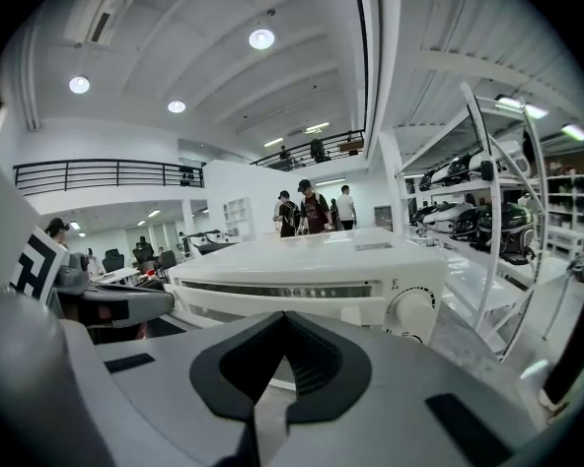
The z-distance from the camera to the round knob near (409, 313) is 0.11 meters.
The Euclidean distance from the point at (263, 170) to the round knob near (409, 313) measures 4.42 meters.
Checking the point at (352, 150) against the point at (403, 204), the one with less depth is the point at (403, 204).
The estimated depth of the point at (333, 296) from the camera is 0.15 meters.
The distance from the camera to the point at (249, 182) is 4.12 meters.
The camera is separated from the point at (161, 188) by 3.40 meters.
The segment joining the point at (352, 150) and the point at (403, 204) has a length of 3.38 meters.
The point at (263, 170) sits 4.00 meters from the camera.
